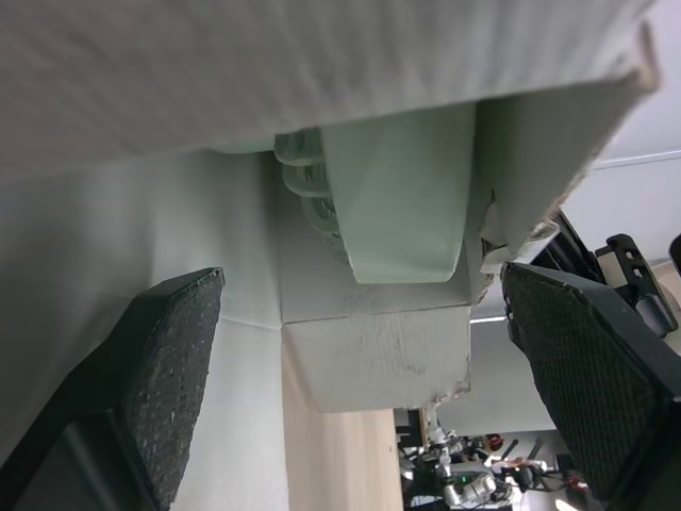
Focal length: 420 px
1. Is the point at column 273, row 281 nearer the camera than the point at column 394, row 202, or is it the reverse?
the point at column 394, row 202
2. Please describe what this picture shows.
Two dark gripper fingers are positioned at an open cardboard box holding pale green items, with a cluttered area visible in the background.
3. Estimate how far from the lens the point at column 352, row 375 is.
205 millimeters
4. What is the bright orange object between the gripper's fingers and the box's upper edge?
The object is pale green, not orange.
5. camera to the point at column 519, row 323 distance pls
98 millimeters
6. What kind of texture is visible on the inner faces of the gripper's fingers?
A fine, bumpy, grid-like texture.
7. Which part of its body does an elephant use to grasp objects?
Its trunk.
